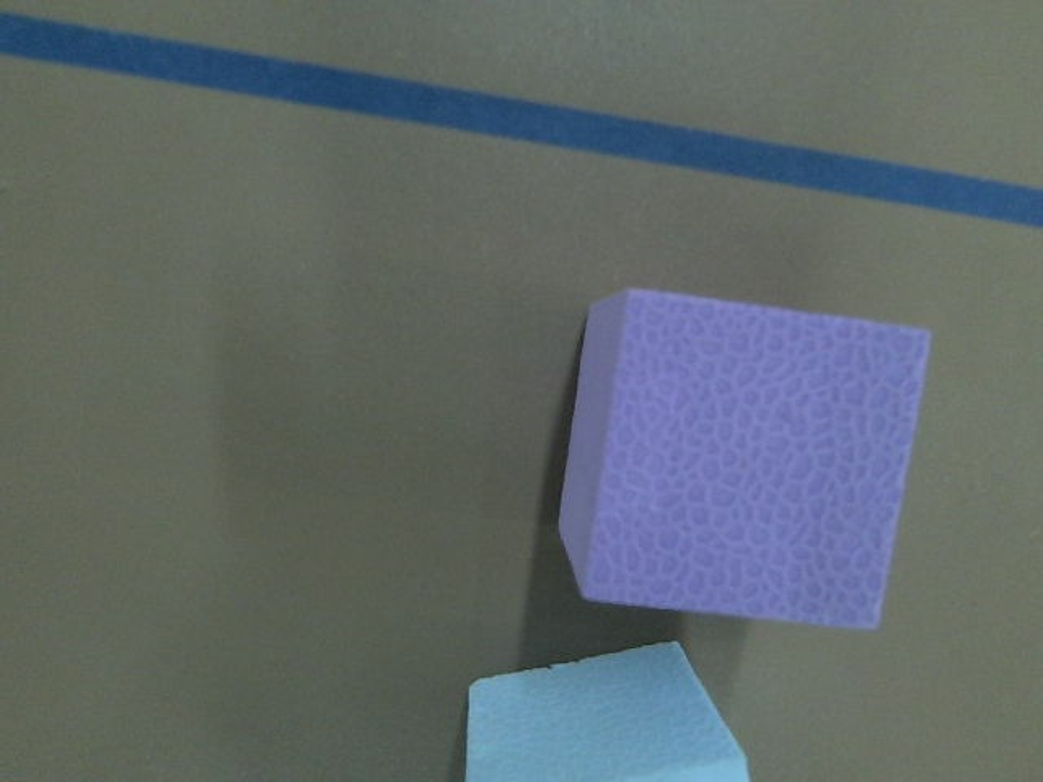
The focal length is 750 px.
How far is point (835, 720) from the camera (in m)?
0.217
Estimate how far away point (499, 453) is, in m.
0.205
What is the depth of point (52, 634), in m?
0.204
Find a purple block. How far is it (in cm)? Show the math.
Position in the image: (742, 471)
Opposite edges: (720, 612), (761, 307)
Span in the image = sqrt((761 - 720)^2 + (612 - 307)^2) = 308 px
Actual span: about 6.0 cm
Distance from the camera = focal length * actual span / span in the image = 750 * 6.0 / 308 = 14.6 cm
